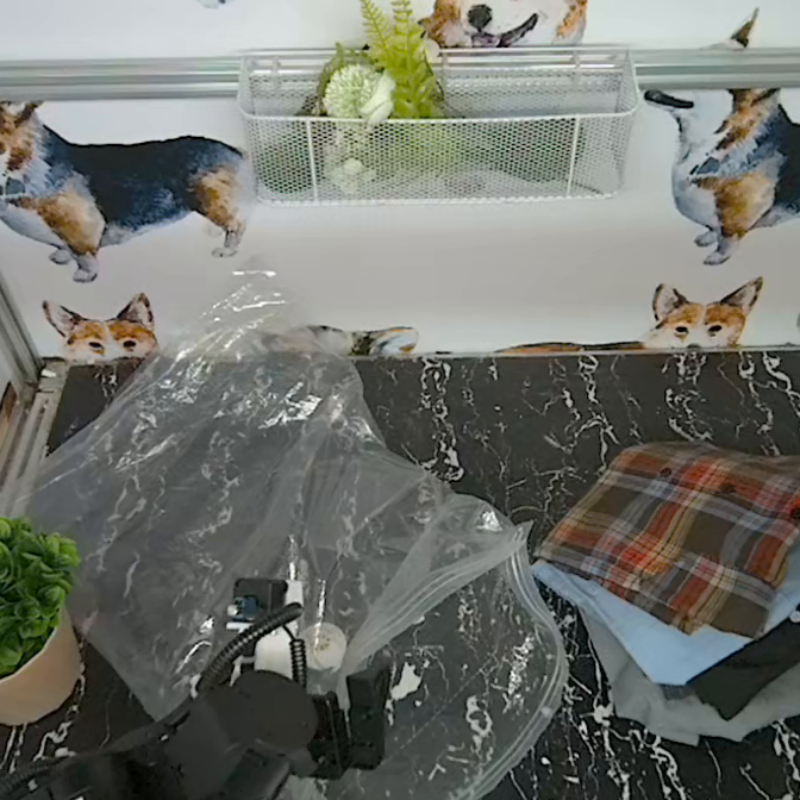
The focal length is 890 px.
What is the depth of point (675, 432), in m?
1.159
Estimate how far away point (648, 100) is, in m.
0.996
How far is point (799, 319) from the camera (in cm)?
126.1
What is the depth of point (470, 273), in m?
1.136
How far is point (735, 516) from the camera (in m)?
0.869
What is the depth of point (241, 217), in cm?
110.5
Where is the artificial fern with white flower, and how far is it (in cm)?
(393, 75), 83.3 cm
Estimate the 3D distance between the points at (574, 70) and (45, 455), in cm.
79.2
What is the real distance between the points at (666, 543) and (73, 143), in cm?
79.1
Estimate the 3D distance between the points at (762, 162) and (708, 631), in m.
0.579
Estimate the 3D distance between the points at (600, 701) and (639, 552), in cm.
16.5
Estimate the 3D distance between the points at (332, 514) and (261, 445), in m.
0.154
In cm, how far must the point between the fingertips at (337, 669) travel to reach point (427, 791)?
22.5
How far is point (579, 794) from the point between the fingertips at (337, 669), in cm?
30.2
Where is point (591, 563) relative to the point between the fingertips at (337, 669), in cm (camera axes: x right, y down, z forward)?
24.3, -5.9, 18.7
